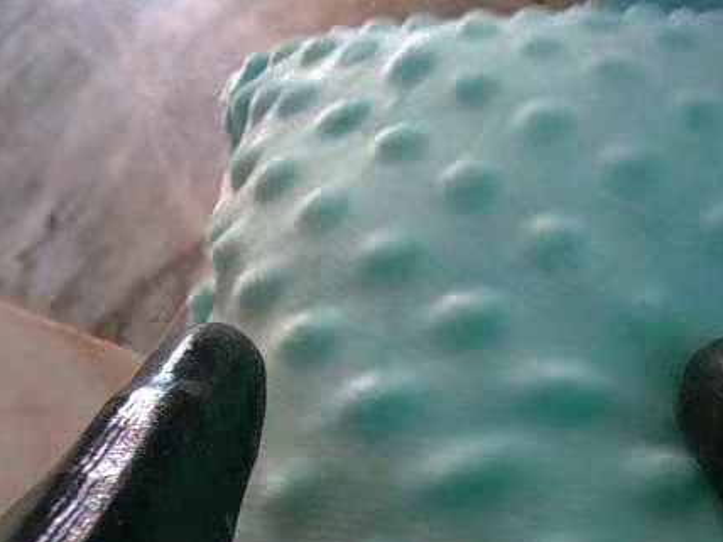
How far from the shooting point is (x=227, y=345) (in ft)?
0.311

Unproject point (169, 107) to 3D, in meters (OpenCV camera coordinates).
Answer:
(-0.204, -0.176, 0.784)

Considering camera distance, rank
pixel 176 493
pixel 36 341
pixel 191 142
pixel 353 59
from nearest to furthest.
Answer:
pixel 176 493, pixel 353 59, pixel 36 341, pixel 191 142

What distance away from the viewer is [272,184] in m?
0.154

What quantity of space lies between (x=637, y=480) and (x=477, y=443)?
0.024 metres

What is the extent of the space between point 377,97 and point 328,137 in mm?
15

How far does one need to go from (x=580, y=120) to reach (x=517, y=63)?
0.027 m

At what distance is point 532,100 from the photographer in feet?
0.474

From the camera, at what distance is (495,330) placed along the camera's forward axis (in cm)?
11.1

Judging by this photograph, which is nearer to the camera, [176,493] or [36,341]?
[176,493]

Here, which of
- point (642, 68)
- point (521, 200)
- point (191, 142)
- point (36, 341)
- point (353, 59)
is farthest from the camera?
point (191, 142)

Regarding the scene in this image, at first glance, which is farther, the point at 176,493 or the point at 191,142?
the point at 191,142

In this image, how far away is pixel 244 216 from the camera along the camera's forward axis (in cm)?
15.3

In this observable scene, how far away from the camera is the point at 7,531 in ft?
0.207

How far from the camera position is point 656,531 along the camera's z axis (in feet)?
0.290

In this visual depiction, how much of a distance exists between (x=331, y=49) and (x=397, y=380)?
0.393 feet

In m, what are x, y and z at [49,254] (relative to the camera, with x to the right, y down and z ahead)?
(-0.291, -0.015, 0.686)

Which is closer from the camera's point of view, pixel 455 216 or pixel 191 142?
pixel 455 216

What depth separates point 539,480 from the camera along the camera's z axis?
0.095 meters

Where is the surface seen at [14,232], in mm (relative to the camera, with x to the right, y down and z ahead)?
(-329, -36, 700)

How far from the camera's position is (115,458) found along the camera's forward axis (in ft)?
0.222

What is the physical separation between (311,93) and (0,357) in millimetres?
554

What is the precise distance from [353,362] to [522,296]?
0.031 meters
